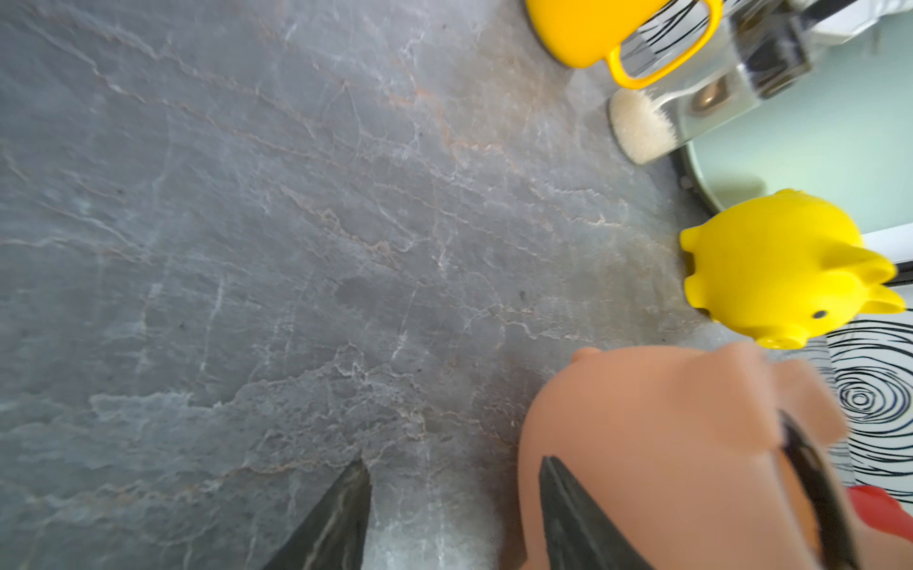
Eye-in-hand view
**Question:** Report the 3D vector pointing from the gripper's fingertips to the pink pig. Axes: x right, y down, z forward. Units: m.
**Answer:** 0.058, -0.013, -0.009

**Question:** Where does the yellow piggy bank lie, in m, relative to the point between the gripper's closed fingertips? Use camera axes x right, y down, z forward.
**Answer:** 0.239, -0.062, 0.141

